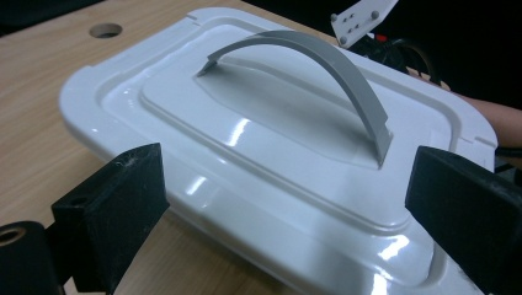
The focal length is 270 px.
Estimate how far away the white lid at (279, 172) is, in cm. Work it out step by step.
Actual size ≈ 11.9 cm
Edge pixels: (245, 256), (332, 45)
Size in the image = √((332 - 245)² + (256 - 45)²) = 228 px
Distance = focal length · actual size / size in the image = 270 · 11.9 / 228 = 14.1 cm
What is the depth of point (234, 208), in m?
0.128
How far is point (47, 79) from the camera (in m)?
0.352
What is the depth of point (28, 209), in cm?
24.2
